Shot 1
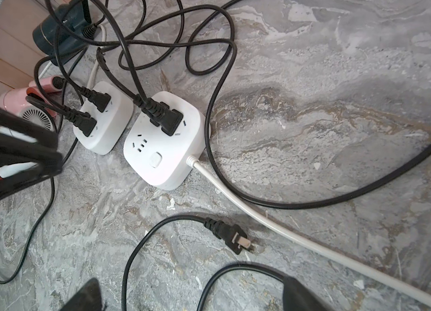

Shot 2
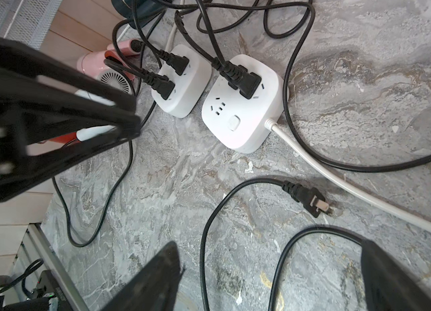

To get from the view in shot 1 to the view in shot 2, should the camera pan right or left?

left

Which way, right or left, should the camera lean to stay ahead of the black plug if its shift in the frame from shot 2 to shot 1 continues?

left

